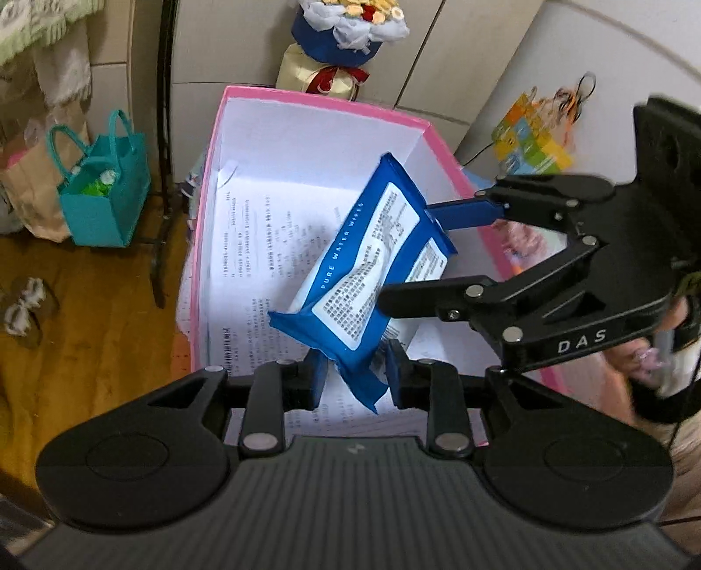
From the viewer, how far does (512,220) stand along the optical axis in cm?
18.6

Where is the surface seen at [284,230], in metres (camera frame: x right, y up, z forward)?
(-0.065, 0.037, 0.300)

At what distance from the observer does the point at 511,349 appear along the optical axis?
0.313 feet

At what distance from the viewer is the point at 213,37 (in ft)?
2.053

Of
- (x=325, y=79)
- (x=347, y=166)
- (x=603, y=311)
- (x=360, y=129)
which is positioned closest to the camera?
(x=603, y=311)

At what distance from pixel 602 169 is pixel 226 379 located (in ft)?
3.005

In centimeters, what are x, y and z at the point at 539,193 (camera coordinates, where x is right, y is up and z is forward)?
(11.7, 4.8, 17.9)

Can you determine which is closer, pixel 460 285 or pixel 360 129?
pixel 460 285

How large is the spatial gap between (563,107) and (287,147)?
81.9 cm

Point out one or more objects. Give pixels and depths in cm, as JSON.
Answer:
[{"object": "flower bouquet", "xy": [345, 26], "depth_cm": 48.7}, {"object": "open pink box", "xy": [306, 99], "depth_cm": 25.9}, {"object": "teal bag", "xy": [102, 197], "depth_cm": 56.9}]

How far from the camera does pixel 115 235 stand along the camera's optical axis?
66.8 centimetres

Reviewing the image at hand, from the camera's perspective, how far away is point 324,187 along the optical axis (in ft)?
1.147

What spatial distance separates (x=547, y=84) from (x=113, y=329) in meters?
1.515

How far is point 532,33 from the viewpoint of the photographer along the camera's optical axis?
785 millimetres

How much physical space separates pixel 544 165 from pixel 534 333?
829 millimetres

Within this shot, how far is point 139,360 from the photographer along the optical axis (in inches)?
29.12

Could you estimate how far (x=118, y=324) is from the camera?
77.3 cm

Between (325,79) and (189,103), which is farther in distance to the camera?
(189,103)
